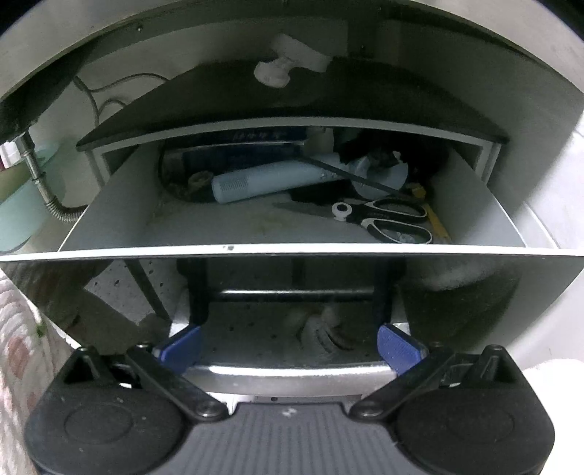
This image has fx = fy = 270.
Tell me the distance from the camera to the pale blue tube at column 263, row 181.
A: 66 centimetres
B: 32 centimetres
B
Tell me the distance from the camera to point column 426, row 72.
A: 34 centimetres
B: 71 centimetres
A
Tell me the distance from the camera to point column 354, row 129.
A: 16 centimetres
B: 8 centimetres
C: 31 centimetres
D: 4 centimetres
C
